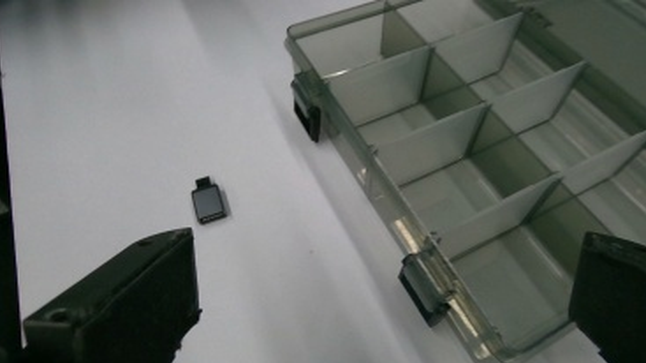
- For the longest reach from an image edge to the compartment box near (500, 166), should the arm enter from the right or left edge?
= left
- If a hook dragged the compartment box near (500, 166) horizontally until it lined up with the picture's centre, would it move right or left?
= left
